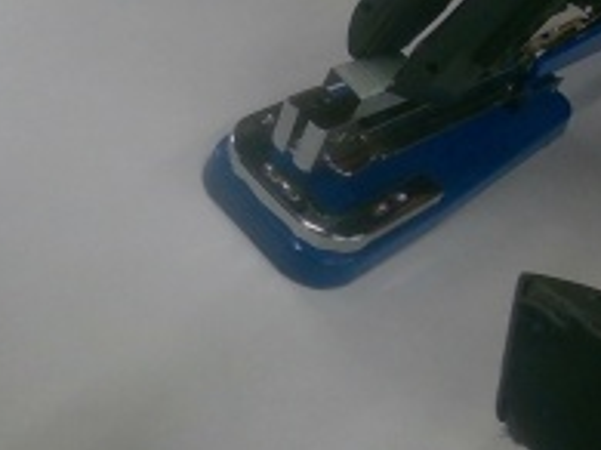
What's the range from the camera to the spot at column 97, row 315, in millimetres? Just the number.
162
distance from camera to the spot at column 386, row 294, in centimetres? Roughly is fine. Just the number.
19
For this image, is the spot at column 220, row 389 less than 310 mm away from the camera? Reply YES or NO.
YES
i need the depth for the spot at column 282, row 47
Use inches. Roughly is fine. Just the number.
10
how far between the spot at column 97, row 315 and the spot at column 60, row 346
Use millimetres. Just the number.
13
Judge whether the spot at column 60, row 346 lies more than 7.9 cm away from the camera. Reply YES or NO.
YES
